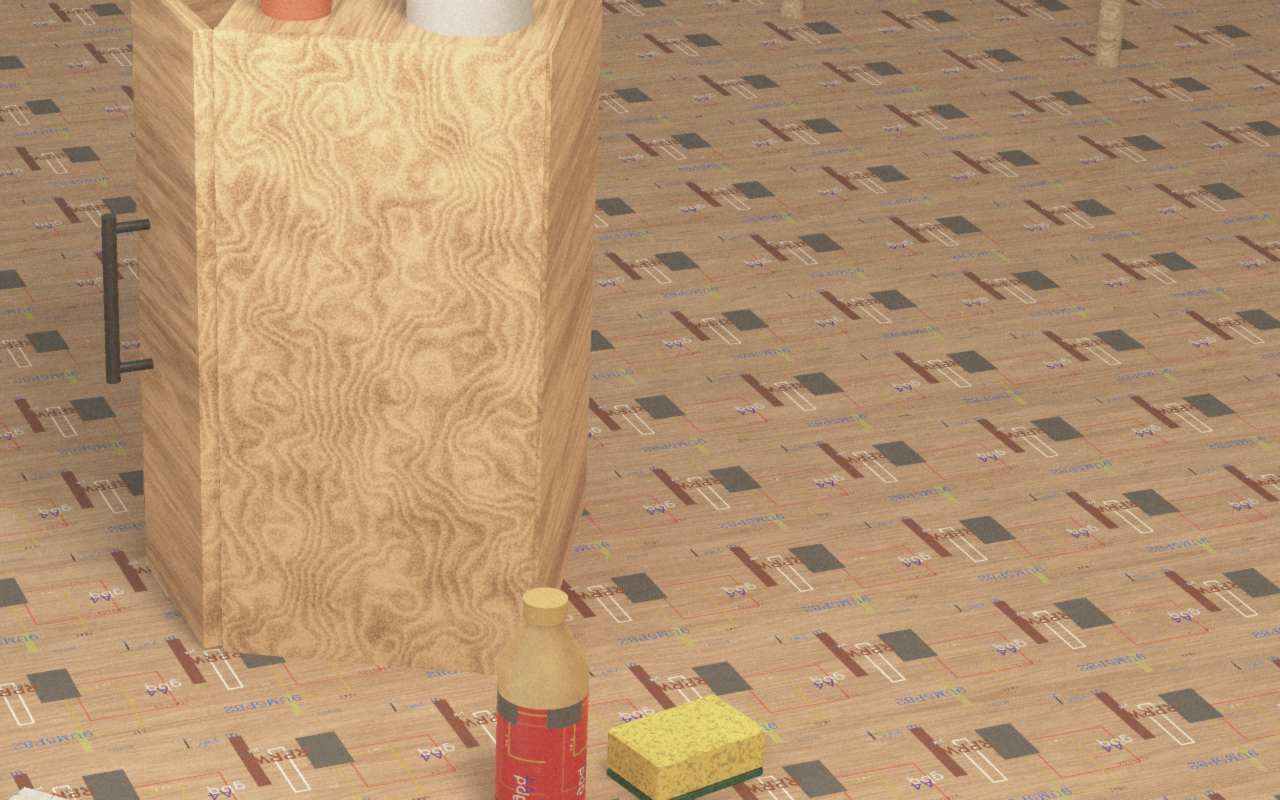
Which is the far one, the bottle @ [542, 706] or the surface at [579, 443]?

My answer is the surface at [579, 443].

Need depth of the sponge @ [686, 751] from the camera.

Somewhere near 2.32 metres.

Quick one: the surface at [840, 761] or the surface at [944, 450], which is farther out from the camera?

That would be the surface at [944, 450].

